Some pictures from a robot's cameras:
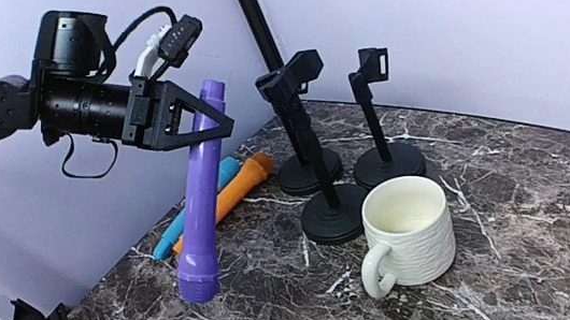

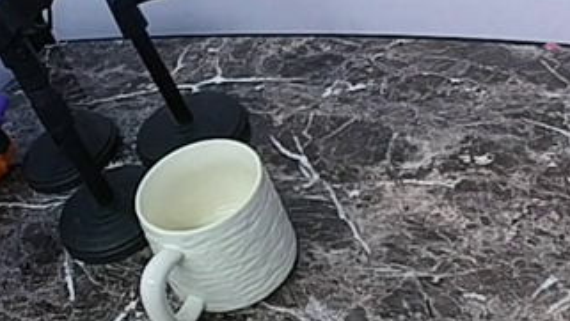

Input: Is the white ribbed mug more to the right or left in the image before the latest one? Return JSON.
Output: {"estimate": "right"}
